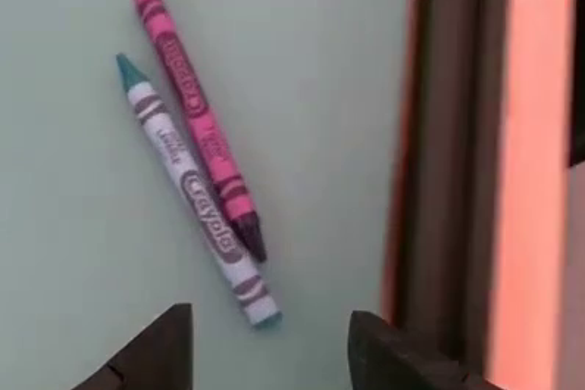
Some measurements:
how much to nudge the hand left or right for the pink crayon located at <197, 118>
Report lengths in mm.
20 left
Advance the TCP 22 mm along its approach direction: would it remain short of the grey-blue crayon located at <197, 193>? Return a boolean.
True
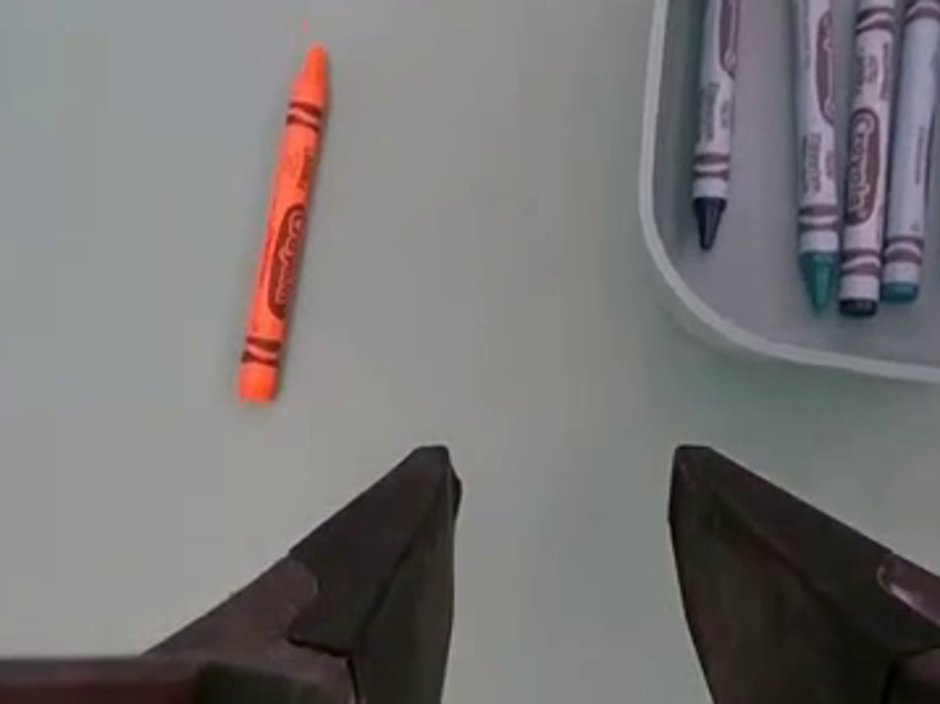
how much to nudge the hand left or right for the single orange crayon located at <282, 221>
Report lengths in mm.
59 left
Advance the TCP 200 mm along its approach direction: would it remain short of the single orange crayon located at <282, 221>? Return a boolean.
False
